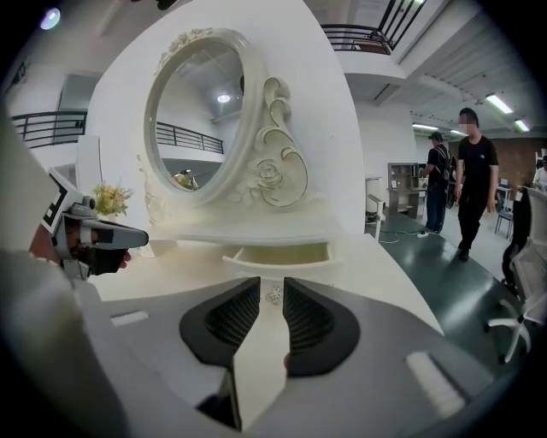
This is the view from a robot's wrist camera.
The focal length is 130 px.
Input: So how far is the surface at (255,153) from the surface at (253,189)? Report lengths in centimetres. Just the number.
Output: 9.2
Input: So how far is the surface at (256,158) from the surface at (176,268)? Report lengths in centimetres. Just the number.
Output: 40.4
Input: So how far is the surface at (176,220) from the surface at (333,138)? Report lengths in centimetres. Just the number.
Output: 62.3
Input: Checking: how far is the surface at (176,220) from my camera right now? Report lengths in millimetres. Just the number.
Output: 466
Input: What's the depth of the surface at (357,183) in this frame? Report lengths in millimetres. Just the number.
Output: 313
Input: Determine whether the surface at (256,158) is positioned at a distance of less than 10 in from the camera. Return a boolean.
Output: False
